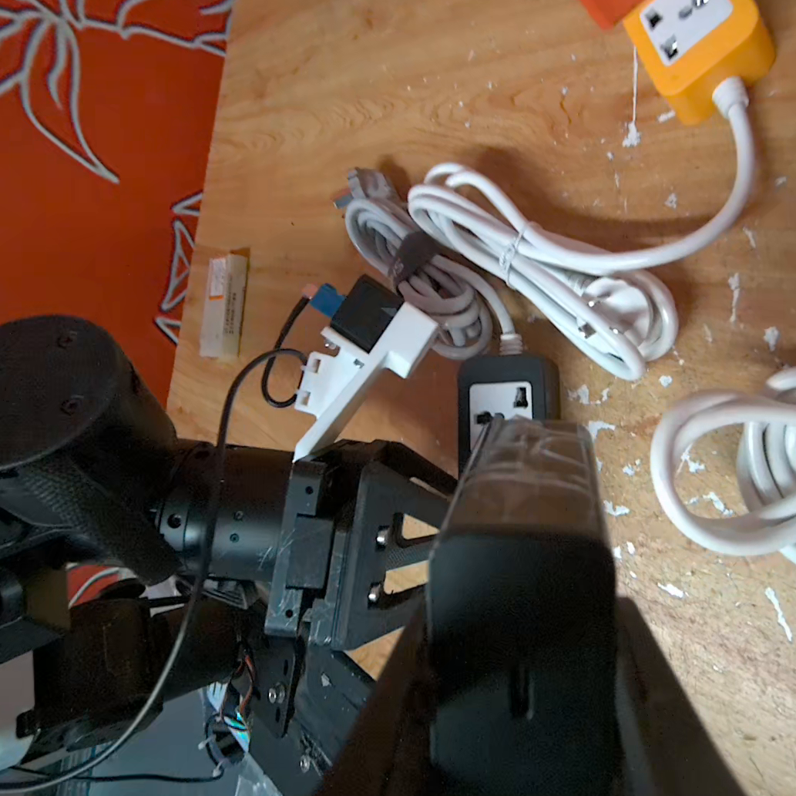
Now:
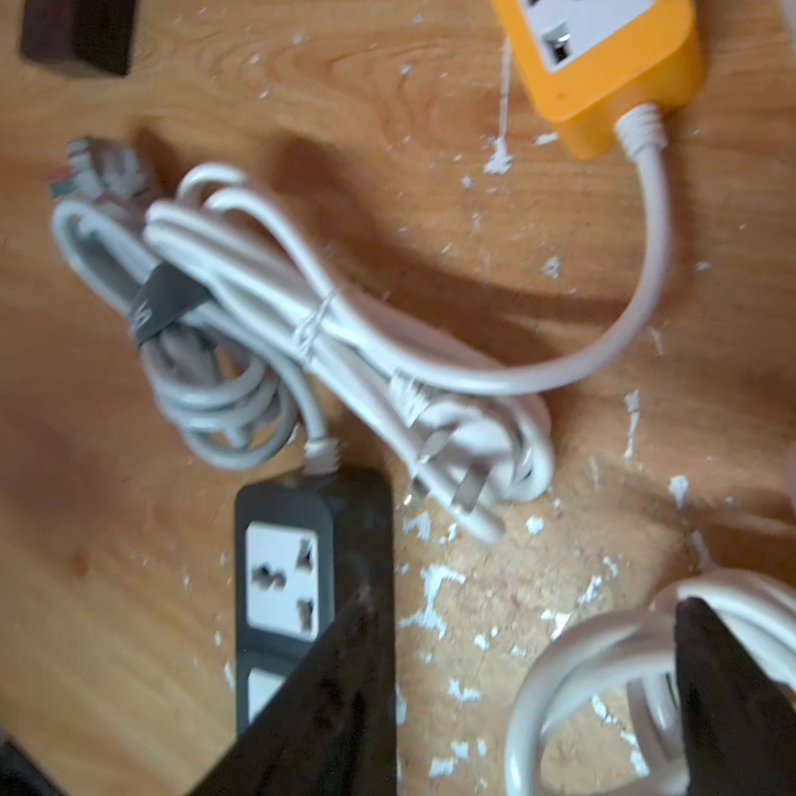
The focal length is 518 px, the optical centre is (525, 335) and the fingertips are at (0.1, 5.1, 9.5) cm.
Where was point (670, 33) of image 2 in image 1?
[744, 27]
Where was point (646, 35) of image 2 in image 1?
[727, 31]
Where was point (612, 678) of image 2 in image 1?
[721, 418]
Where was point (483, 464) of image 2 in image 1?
[628, 319]
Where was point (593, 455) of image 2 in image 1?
[706, 323]
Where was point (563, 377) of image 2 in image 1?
[681, 252]
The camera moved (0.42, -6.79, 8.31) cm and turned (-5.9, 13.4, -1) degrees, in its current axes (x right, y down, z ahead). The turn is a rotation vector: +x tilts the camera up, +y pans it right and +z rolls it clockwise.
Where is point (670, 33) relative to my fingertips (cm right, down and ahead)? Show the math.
Match in image 1: (744, 27)
Lens distortion: small, but non-square pixels can throw off triangulation
Depth ≈ 14.0 cm
Right of the camera ≈ 3.9 cm
Down from the camera ≈ -7.6 cm
From the fingertips = (right, down, depth) − fingertips = (3.9, -7.6, 14.0) − (0.1, 5.1, 9.5) = (3.8, -12.7, 4.5) cm
If I closed now, would that point be between the fingertips? no
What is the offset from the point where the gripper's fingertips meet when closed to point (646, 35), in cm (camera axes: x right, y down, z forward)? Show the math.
Match in image 1: (727, 31)
Lens distortion: small, but non-square pixels can throw off triangulation
Depth ≈ 14.2 cm
Right of the camera ≈ 3.3 cm
Down from the camera ≈ -7.7 cm
From the fingertips = (right, down, depth) − fingertips = (3.3, -7.7, 14.2) − (0.1, 5.1, 9.5) = (3.2, -12.8, 4.7) cm
If I closed now, would that point be between the fingertips? no
